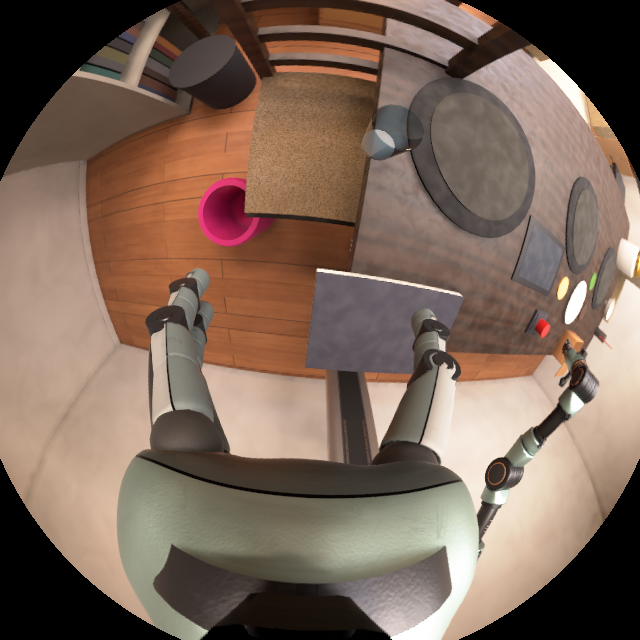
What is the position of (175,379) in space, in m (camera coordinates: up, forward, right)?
(-0.015, 0.044, -0.037)

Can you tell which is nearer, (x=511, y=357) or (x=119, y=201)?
(x=119, y=201)

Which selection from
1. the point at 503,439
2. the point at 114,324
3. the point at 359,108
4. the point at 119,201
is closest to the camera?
the point at 359,108

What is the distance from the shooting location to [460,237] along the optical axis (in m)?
0.37

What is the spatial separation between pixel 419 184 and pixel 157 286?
5.524 ft

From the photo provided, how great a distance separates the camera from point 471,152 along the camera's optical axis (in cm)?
25.0

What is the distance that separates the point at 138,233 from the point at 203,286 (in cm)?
162.7

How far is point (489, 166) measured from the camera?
25.8cm

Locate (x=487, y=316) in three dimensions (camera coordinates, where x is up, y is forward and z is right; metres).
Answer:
(0.010, 0.482, 0.494)

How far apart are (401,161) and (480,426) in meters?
2.05

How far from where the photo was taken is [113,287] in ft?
3.97

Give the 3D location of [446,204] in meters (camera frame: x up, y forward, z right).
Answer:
(0.233, 0.325, 0.255)

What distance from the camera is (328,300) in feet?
1.42

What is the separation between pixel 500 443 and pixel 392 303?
1952mm

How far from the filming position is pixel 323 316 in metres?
0.45

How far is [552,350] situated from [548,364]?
230.9 centimetres

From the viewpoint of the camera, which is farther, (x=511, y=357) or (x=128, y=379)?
(x=511, y=357)

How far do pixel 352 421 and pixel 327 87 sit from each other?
116.9cm

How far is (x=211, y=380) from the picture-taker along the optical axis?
1.50 meters

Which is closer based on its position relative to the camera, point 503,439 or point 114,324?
point 503,439

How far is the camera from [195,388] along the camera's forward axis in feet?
0.15

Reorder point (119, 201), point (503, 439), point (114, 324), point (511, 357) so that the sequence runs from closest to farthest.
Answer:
1. point (119, 201)
2. point (503, 439)
3. point (114, 324)
4. point (511, 357)

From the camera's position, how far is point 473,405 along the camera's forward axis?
1.52 metres
